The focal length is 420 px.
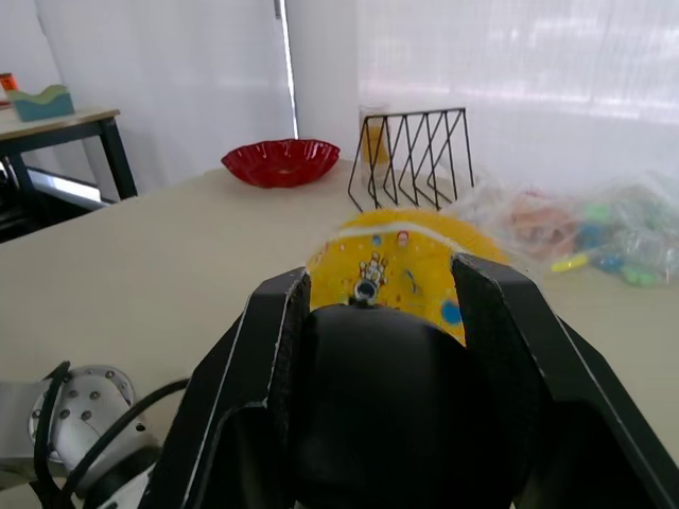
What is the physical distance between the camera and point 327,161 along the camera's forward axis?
0.809 m

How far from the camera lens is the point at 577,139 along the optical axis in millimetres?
693

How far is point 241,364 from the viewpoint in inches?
2.47

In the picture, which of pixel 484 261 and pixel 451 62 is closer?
pixel 484 261

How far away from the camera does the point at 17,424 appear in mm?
234

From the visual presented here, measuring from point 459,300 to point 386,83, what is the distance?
879 millimetres

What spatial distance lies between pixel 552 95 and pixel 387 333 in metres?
0.761

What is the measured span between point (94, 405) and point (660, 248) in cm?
57.3

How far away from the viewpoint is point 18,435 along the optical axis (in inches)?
9.08

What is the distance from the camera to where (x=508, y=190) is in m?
0.652

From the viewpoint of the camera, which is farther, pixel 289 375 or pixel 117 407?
pixel 117 407

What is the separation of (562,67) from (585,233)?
1.051 ft

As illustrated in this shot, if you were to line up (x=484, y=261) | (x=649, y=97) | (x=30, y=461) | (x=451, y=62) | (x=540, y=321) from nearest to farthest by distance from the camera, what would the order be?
(x=540, y=321) < (x=484, y=261) < (x=30, y=461) < (x=649, y=97) < (x=451, y=62)

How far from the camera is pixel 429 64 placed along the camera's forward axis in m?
0.813

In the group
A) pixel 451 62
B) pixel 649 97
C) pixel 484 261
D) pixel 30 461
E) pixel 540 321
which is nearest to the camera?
pixel 540 321

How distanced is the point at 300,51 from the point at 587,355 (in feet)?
3.525

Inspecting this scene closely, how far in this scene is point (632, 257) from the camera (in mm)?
474

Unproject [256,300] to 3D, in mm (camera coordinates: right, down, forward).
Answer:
(-15, 8, 75)

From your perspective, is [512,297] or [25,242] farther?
[25,242]

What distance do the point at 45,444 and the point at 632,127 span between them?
2.621ft

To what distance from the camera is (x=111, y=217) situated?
74.0cm

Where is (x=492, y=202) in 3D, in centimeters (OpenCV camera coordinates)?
(22.9, -7.8, 62.4)

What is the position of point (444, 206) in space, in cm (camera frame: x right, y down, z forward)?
(16.8, -7.6, 67.1)
